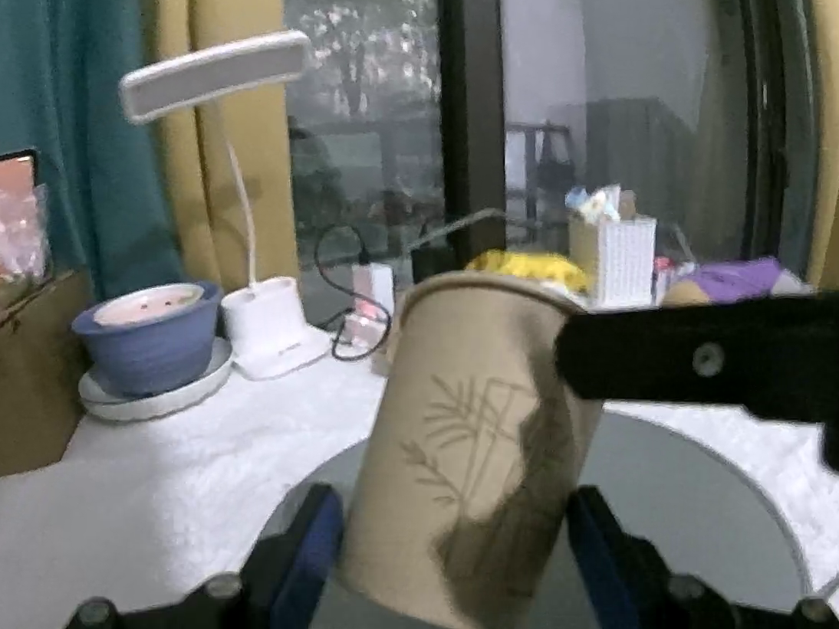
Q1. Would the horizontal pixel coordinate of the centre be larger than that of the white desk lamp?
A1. yes

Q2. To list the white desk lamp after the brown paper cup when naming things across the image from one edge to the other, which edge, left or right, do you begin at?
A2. right

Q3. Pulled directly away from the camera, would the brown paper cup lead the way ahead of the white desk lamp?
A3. no

